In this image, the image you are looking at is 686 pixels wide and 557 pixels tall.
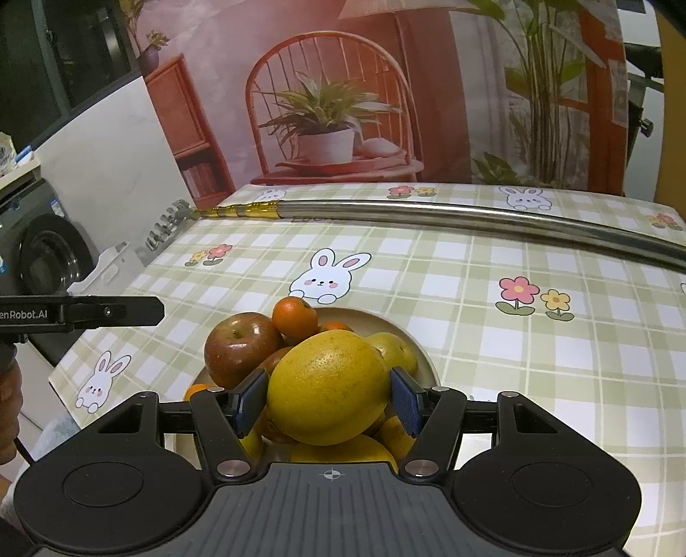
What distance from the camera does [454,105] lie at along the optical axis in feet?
1.793

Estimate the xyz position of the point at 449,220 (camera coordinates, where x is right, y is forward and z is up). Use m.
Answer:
(0.148, 0.369, 0.098)

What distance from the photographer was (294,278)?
377mm

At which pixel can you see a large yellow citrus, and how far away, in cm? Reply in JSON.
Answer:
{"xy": [328, 388], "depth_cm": 12.0}

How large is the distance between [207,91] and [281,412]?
885 millimetres

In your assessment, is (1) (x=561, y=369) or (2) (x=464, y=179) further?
(2) (x=464, y=179)

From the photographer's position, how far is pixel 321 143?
0.719 m

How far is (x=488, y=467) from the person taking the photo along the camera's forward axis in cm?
5.4

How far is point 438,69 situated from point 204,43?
1.908 feet

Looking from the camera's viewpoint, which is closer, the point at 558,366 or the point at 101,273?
the point at 558,366

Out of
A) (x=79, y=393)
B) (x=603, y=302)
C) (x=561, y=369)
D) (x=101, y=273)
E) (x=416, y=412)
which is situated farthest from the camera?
(x=101, y=273)

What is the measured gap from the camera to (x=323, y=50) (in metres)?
0.545

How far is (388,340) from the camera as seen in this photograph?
0.213m

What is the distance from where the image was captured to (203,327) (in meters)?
0.350

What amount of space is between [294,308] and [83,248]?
1543 mm

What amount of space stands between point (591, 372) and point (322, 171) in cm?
73.9

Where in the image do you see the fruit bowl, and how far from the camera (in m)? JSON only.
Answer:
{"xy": [425, 358], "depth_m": 0.216}

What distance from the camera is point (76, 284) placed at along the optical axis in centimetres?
105.5

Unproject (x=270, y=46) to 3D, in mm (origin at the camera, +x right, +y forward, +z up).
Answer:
(-135, 562, 587)
